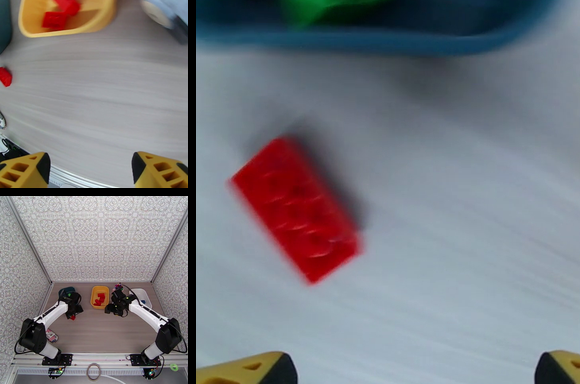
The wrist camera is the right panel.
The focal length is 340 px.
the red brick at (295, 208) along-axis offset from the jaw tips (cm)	7.0
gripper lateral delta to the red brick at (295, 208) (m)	left 0.051
